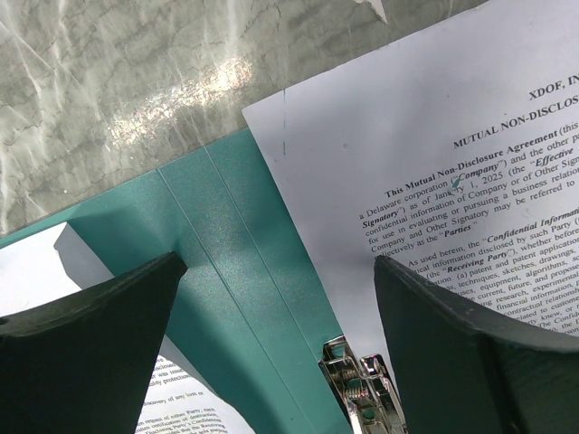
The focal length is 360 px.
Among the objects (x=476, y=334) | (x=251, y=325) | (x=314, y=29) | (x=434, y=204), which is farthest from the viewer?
(x=251, y=325)

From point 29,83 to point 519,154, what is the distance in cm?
18.1

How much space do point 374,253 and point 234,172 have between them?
0.218ft

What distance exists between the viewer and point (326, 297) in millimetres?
158

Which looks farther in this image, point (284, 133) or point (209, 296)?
point (209, 296)

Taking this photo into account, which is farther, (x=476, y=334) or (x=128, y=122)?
(x=128, y=122)

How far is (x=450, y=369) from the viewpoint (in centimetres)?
7.9

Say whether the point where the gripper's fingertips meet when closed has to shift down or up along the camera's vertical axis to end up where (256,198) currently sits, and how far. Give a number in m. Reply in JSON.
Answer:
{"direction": "up", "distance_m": 0.026}

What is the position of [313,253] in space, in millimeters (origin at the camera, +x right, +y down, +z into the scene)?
(11, 14, 150)

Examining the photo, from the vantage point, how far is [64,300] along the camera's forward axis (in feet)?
0.30

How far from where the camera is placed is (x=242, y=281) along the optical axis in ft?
0.51

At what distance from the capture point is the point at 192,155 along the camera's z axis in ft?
0.44

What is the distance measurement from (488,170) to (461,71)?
38 millimetres

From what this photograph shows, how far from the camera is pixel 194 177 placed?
0.451 feet

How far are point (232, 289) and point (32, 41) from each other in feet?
0.39

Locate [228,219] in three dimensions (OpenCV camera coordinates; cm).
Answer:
(-2.4, 0.0, 14.4)

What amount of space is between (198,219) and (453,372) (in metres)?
0.10

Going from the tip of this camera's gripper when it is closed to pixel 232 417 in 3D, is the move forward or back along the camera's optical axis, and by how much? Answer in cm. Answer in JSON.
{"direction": "forward", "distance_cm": 4.0}

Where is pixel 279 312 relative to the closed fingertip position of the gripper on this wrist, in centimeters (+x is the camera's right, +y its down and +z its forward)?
(0.2, 2.5, 1.3)

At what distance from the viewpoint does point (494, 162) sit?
0.13m

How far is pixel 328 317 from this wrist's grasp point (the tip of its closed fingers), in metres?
0.04

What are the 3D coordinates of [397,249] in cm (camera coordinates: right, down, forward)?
(4.6, 1.3, 14.8)

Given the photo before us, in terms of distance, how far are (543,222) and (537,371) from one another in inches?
4.51

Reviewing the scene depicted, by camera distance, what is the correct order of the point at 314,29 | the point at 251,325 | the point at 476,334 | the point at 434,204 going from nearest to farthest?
the point at 476,334 → the point at 314,29 → the point at 434,204 → the point at 251,325

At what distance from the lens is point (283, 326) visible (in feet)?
0.54

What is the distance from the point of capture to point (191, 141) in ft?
0.43

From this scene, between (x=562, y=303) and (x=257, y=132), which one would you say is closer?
(x=257, y=132)
